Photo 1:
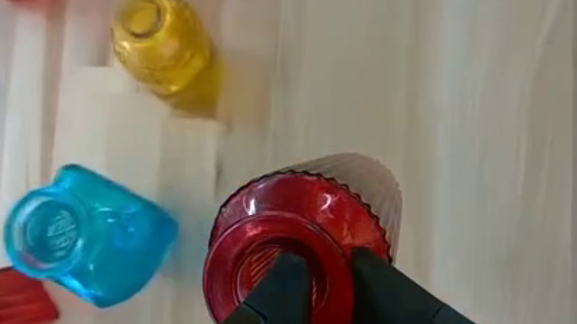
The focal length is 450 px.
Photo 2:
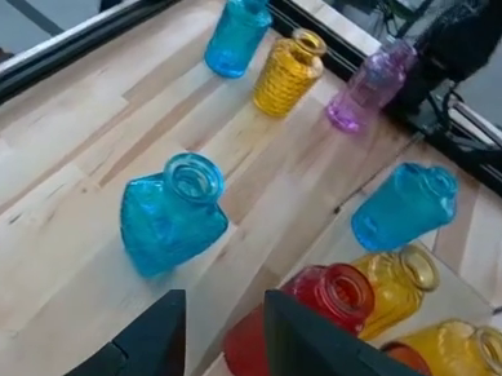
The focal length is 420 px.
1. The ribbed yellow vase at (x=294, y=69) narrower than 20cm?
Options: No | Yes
Yes
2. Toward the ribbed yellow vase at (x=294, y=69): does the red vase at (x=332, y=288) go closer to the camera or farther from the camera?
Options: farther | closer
farther
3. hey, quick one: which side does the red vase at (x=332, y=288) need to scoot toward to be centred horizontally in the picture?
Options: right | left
left
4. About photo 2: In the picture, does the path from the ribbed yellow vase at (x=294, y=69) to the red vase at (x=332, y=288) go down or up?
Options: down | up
down
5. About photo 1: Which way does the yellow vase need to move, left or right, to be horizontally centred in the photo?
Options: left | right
right
